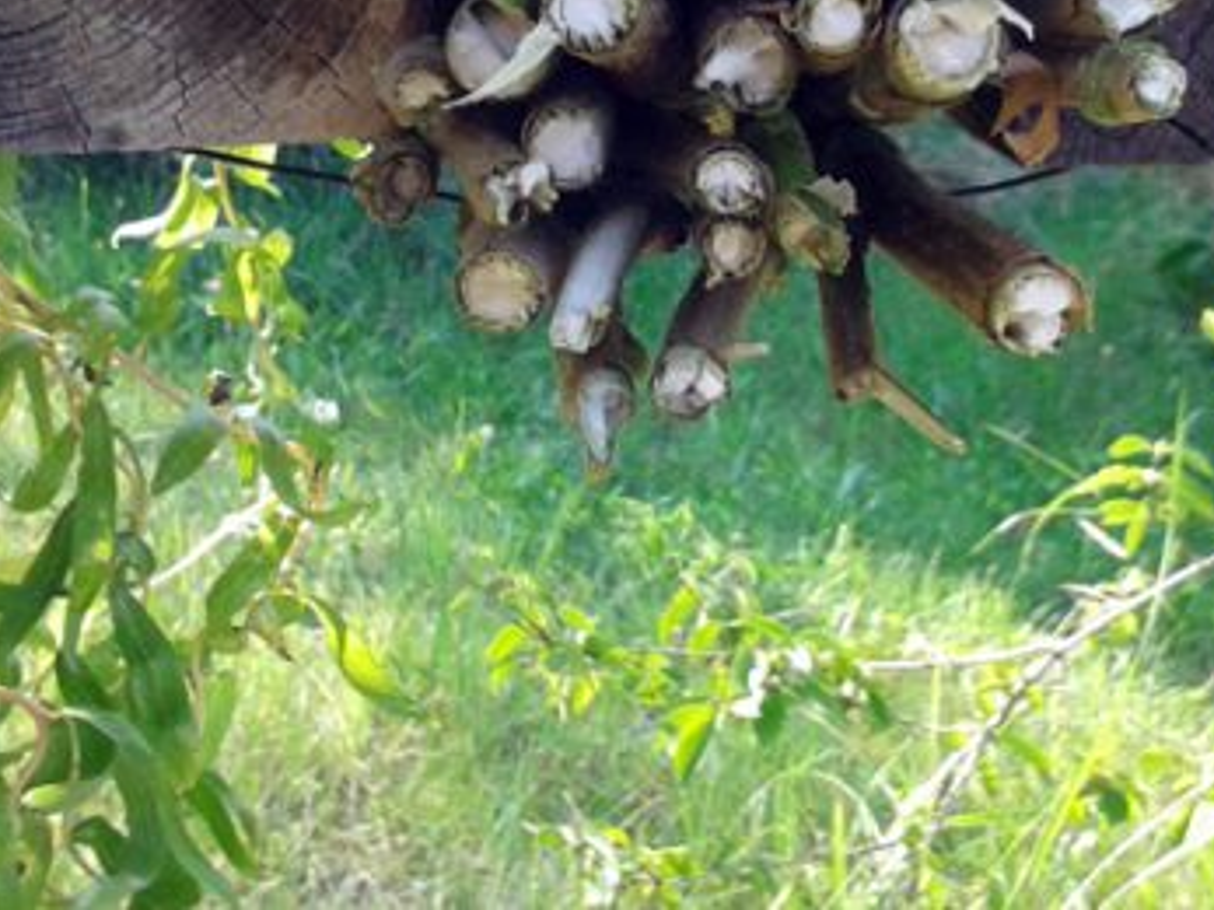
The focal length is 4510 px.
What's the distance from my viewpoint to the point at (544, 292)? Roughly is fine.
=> 63 centimeters
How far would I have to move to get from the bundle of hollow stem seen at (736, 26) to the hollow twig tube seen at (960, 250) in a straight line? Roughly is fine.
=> 5 centimeters
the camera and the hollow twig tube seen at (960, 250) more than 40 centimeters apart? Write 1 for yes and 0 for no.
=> 1
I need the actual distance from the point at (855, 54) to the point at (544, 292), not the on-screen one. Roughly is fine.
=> 5 centimeters
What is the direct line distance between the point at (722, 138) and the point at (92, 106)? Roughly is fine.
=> 10 centimeters
